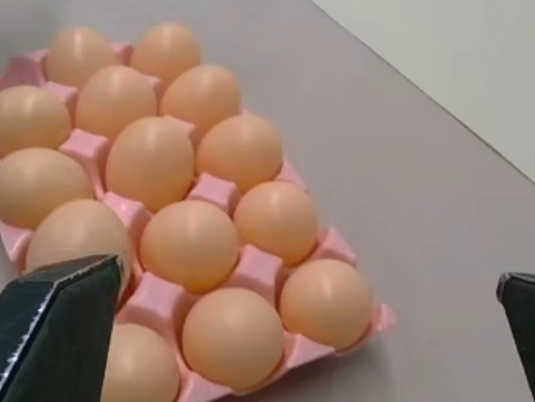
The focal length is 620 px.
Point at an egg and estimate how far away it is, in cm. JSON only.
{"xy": [233, 332], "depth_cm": 22.3}
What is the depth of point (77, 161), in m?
0.29
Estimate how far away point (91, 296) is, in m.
0.09
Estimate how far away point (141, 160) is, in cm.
27.4
